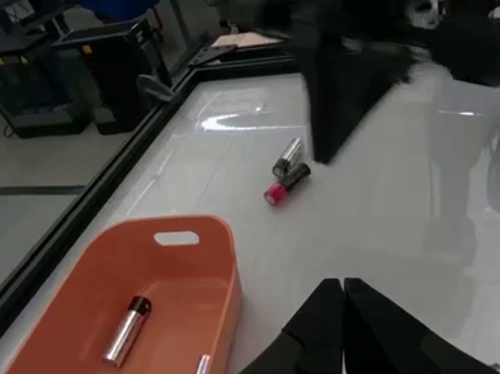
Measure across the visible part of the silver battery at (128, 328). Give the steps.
Actual size ≈ 4.9 cm
Endpoints: (110, 365), (144, 298)
Apparent size = sqrt((144 - 110)^2 + (365 - 298)^2) = 75 px
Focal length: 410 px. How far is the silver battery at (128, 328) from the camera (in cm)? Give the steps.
Distance = focal length * actual size / apparent size = 410 * 4.9 / 75 = 26.8 cm
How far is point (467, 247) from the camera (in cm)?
29.2
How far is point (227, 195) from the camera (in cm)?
38.8
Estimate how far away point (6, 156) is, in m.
2.487
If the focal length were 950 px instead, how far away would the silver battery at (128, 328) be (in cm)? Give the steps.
Distance = focal length * actual size / apparent size = 950 * 4.9 / 75 = 62.1 cm
